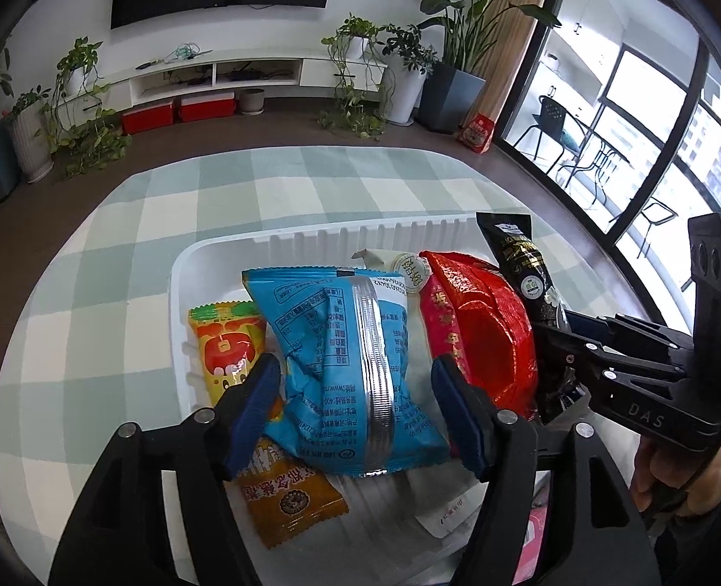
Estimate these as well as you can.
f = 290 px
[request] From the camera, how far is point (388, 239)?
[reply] 0.214 metres
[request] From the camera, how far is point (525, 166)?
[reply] 2.050 metres
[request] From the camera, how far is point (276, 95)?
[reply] 1.568 metres
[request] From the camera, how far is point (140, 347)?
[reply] 0.138 metres
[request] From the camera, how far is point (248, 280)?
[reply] 0.125 metres
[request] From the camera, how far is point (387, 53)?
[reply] 1.390 metres
